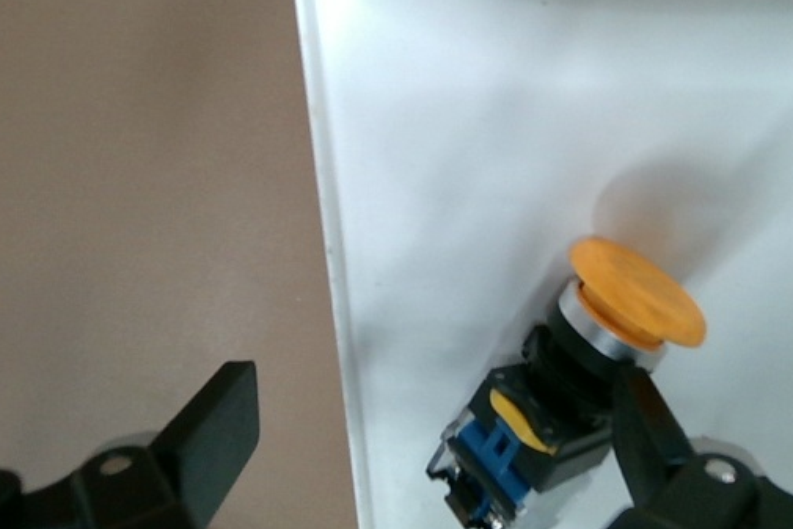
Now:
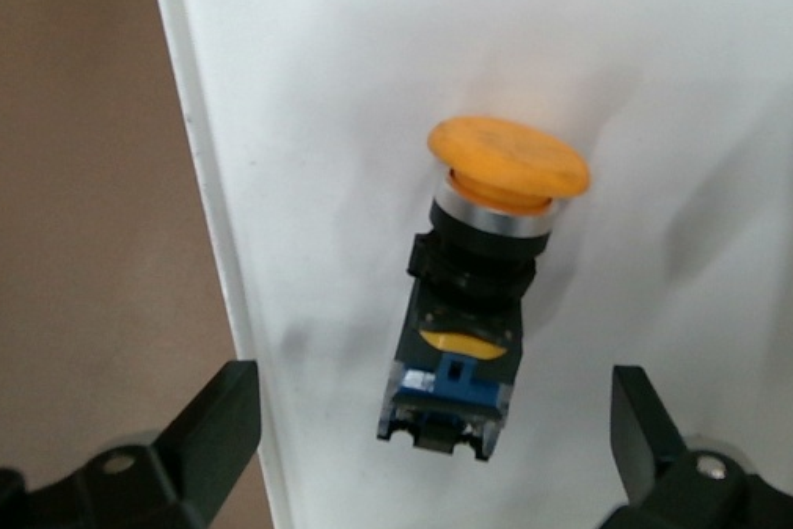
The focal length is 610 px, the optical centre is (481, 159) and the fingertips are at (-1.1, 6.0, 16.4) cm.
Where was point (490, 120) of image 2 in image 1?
[623, 251]
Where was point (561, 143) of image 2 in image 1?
[683, 293]
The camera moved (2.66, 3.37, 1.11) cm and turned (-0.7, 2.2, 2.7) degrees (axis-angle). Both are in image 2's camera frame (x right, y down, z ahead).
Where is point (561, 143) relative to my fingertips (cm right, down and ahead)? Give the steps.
In image 1: (683, 293)
Lens distortion: small
With the camera's turn undone = (683, 293) rotated by (0.7, -2.2, -2.7) degrees = (663, 275)
Disparity in y = 275 − 143 = 132 px
Pixels from centre = 275 − 159 = 116 px
Depth = (focal length × move down − pixels from centre × move ahead) / disparity = (610 × 3.37 − 116 × 1.11) / 132 = (2055.7 − 128.76) / 132 = 1926.94 / 132 = 14.6 cm
Right of the camera = (x − centre x) × depth / focal length = (561 − 481) × 14.6 / 610 = 1.9 cm
Down from the camera = (y − centre y) × depth / focal length = (143 − 159) × 14.6 / 610 = -0.4 cm
Offset = (right, down, depth) − fingertips = (1.9, -0.4, 14.6) − (-1.1, 6.0, 16.4) = (3.0, -6.4, -1.8) cm
If I closed now, would that point be between the fingertips? no
